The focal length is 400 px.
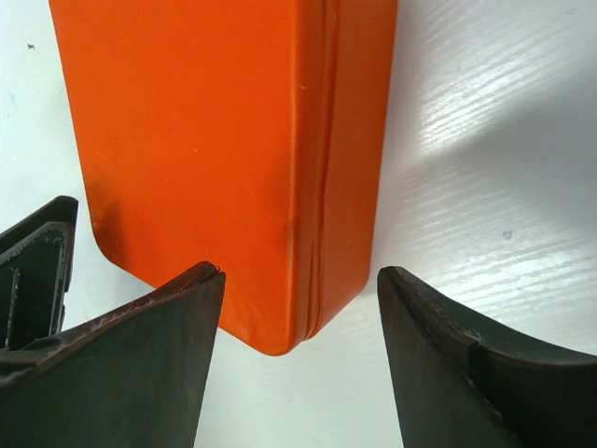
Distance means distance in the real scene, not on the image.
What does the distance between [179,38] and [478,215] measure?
0.16 meters

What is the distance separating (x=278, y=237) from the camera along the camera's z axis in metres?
0.17

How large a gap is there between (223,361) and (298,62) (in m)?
0.28

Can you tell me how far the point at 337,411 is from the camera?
0.29m

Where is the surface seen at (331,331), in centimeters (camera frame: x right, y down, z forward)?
(2.2, 7.1, 26.6)

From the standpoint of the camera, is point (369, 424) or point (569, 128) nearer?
point (569, 128)

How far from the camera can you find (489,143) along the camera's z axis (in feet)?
0.57

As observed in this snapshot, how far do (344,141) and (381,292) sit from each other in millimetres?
65

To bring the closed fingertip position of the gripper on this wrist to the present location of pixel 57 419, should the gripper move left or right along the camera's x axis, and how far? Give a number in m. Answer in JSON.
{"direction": "left", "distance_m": 0.034}

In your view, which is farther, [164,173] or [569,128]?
[164,173]

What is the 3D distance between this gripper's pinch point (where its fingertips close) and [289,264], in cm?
2.5

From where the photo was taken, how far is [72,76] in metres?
0.24

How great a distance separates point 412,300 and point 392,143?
11.6cm

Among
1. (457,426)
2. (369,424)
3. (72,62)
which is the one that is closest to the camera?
(457,426)

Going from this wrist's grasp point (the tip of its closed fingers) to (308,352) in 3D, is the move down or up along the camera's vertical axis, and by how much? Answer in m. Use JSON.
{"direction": "down", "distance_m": 0.073}

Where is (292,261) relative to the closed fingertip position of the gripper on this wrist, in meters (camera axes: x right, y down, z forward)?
(-0.003, -0.001, 0.024)

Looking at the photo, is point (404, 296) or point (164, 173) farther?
point (164, 173)

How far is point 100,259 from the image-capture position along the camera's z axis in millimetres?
428

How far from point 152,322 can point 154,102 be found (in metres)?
0.14

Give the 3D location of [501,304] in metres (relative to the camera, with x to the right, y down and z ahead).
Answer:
(0.099, 0.040, 0.194)

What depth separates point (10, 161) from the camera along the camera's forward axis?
490 mm

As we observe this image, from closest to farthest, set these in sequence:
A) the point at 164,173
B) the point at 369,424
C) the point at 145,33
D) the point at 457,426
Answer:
the point at 457,426
the point at 145,33
the point at 164,173
the point at 369,424

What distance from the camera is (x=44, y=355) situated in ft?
0.21

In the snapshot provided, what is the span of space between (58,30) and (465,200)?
0.804 feet

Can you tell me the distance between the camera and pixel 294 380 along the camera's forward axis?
30.4 cm

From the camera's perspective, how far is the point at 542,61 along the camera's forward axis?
6.09 inches

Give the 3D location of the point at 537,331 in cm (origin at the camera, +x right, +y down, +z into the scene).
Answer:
(11.4, 5.1, 18.8)
